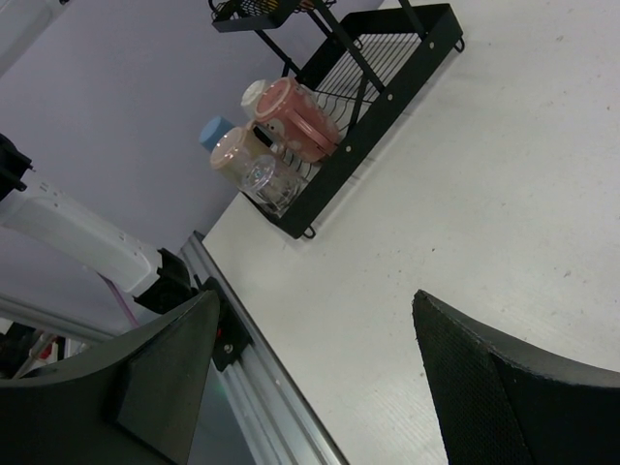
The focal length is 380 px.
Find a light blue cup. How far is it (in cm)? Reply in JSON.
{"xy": [215, 129], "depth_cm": 64.8}
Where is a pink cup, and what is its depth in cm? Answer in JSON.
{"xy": [295, 107], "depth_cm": 56.0}
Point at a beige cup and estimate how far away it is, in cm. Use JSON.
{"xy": [232, 150], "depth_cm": 58.3}
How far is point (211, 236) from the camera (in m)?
0.807
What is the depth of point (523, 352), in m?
0.083
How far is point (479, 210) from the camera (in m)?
0.418
